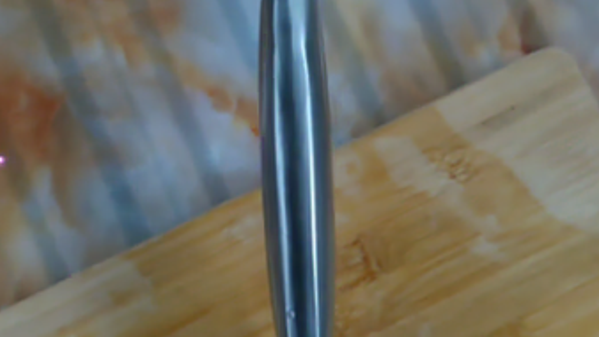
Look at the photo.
The camera is separated from pixel (x=461, y=15) by 14.4 inches.
Along the camera's viewing axis, pixel (x=31, y=109) is 14.7 inches out.
The photo places pixel (x=254, y=176) at a depth of 14.4 inches.
From the viewpoint of this photo, pixel (x=78, y=119) is 14.6 inches away.
Along the camera's viewing axis, pixel (x=413, y=227) is 13.5 inches out.
Relative to the camera, pixel (x=504, y=279) sits at a depth of 13.3 inches.
